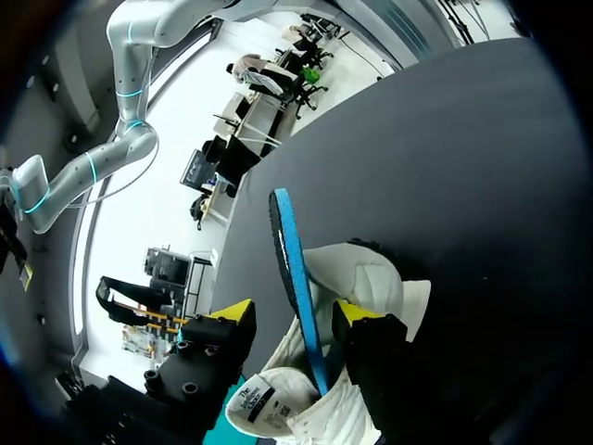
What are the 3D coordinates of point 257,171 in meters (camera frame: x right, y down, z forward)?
(-0.147, -0.214, 0.729)

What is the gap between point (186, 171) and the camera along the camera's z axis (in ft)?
8.413

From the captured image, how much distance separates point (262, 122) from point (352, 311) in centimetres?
399.5

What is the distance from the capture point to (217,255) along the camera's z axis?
7.946 ft

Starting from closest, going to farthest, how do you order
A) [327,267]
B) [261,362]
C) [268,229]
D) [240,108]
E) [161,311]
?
[327,267] → [261,362] → [268,229] → [161,311] → [240,108]

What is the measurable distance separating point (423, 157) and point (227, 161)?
1847mm

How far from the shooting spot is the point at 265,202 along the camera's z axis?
540mm

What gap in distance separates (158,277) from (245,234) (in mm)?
2218

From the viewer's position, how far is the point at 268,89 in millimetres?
2155

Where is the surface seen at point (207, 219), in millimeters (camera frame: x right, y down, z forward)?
(-1352, -124, 2804)

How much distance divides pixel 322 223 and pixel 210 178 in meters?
2.873

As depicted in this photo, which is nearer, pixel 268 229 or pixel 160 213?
pixel 268 229

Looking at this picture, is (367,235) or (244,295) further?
(244,295)

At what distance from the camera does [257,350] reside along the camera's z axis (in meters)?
0.339

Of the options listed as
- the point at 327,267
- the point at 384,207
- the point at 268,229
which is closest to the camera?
the point at 327,267

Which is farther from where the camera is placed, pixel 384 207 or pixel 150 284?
pixel 150 284

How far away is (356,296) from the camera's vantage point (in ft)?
0.357

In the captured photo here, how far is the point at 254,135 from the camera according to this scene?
2.967 m

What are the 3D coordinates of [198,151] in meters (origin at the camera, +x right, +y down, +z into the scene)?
(-1.512, -1.190, 2.651)

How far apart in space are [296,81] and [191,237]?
270.1cm

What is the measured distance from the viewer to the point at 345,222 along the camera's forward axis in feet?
0.864

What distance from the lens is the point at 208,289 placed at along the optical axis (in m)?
2.742

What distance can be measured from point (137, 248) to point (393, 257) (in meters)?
3.160
